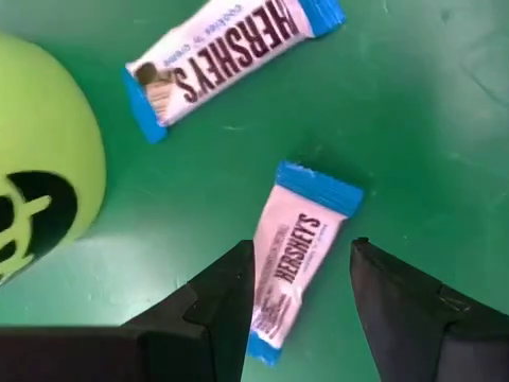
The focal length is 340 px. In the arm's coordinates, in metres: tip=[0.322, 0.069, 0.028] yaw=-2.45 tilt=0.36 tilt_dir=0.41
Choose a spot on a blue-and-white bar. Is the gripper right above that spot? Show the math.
Blue-and-white bar: at (311, 216)
Where the gripper would land: (321, 228)
Offset right in the picture ≈ -0.004 m
Offset up in the picture ≈ 0.005 m
Picture right, in the arm's axes = (cos(yaw), sin(yaw)) = (cos(-2.45), sin(-2.45)) = (-0.770, -0.638)
Picture up, in the arm's axes = (-sin(yaw), cos(yaw)) = (0.638, -0.770)
Move = offset right × picture right + offset up × picture up = -0.004 × (-0.770, -0.638) + 0.005 × (0.638, -0.770) = (0.006, -0.001) m
Target = tip + move = (0.322, 0.069) + (0.006, -0.001) = (0.328, 0.068) m
Length of the move = √(0.006² + (-0.001)²) = 0.006 m
Lined up (within 0.02 m)? 0.006 < 0.02, so yes
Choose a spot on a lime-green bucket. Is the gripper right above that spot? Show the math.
Lime-green bucket: at (5, 159)
Where the gripper would land: (321, 228)
Offset right in the picture ≈ -0.101 m
Offset up in the picture ≈ 0.029 m
Picture right, in the arm's axes = (cos(yaw), sin(yaw)) = (cos(-2.45), sin(-2.45)) = (-0.770, -0.638)
Picture up, in the arm's axes = (-sin(yaw), cos(yaw)) = (0.638, -0.770)
Move = offset right × picture right + offset up × picture up = -0.101 × (-0.770, -0.638) + 0.029 × (0.638, -0.770) = (0.096, 0.042) m
Target = tip + move = (0.322, 0.069) + (0.096, 0.042) = (0.418, 0.111) m
Length of the move = √(0.096² + 0.042²) = 0.105 m
Lined up (within 0.02 m)? 0.105 ≥ 0.02, so no
